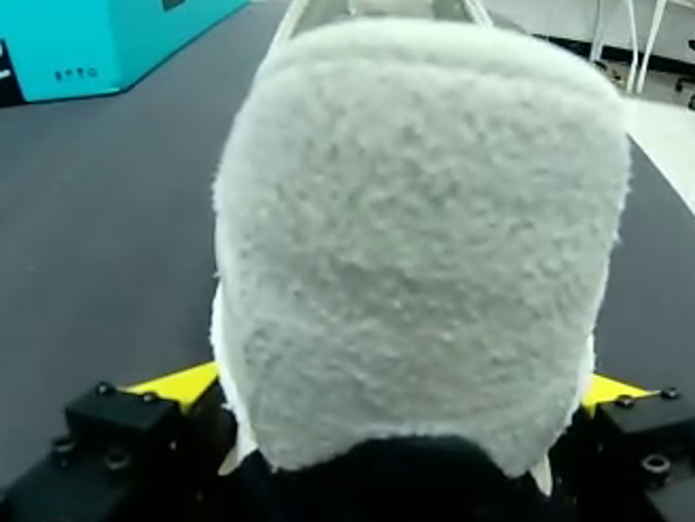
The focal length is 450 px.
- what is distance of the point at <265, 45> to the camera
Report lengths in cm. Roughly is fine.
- approx. 41 cm
